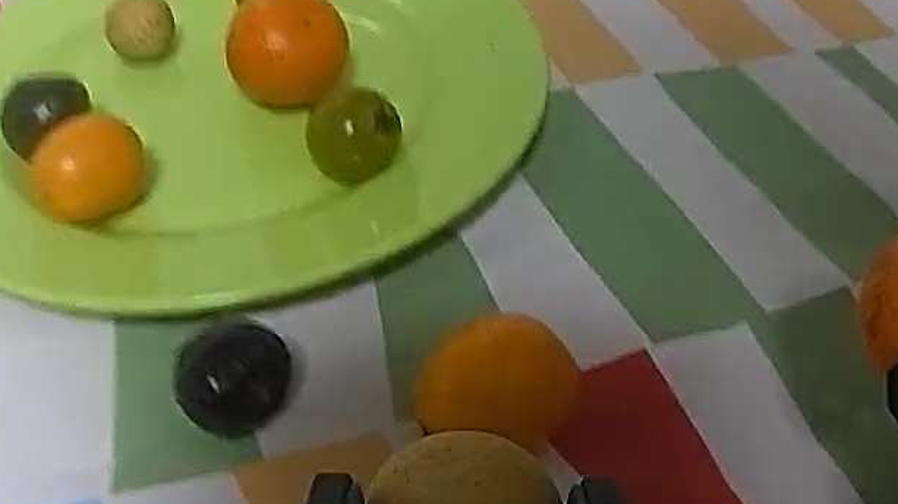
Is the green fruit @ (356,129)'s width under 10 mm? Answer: no
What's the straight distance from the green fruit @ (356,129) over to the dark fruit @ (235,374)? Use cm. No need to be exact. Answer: around 9 cm
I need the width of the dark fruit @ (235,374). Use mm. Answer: around 28 mm
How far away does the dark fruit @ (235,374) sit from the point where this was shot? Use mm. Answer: around 196 mm
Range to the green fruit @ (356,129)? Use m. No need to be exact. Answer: around 0.25 m
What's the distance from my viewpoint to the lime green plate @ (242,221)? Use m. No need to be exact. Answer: around 0.25 m
